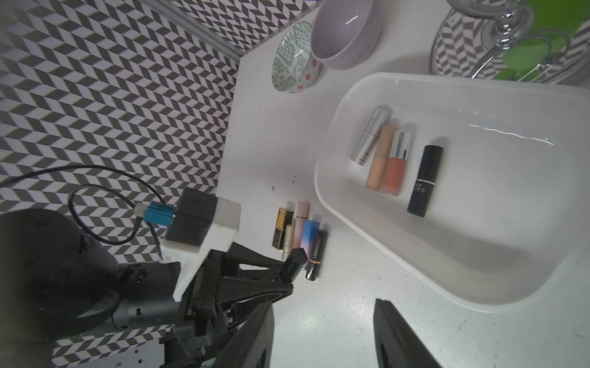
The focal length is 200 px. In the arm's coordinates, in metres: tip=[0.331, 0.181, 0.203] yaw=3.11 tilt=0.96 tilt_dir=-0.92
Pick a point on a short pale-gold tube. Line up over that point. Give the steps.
Short pale-gold tube: at (388, 131)
Going straight down, the gripper lands at: (429, 270)
Offset right in the image ≈ -0.025 m
Offset up in the image ≈ 0.163 m
Image right, in the arm's axes = (cos(yaw), sin(yaw)) = (cos(3.11), sin(3.11)) = (-1.000, 0.032)
Image up, in the arm's axes = (-sin(yaw), cos(yaw)) = (-0.032, -1.000)
Move = offset right × image right + offset up × image up = -0.025 × (-1.000, 0.032) + 0.163 × (-0.032, -1.000) = (0.020, -0.164) m
Goal = tip + move = (0.331, 0.181) + (0.020, -0.164) = (0.351, 0.017) m
Length of the move = √(0.020² + (-0.164)²) = 0.165 m
Already lined up (within 0.02 m)? 0.165 ≥ 0.02, so no
